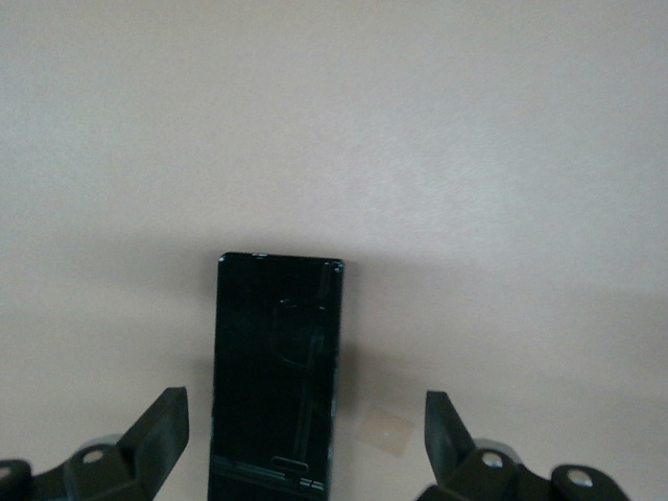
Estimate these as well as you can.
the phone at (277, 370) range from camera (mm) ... 219
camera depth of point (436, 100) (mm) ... 226
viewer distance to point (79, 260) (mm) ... 244
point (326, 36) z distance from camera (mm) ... 227
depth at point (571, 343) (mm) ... 231
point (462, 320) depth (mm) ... 234
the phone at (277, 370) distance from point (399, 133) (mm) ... 148
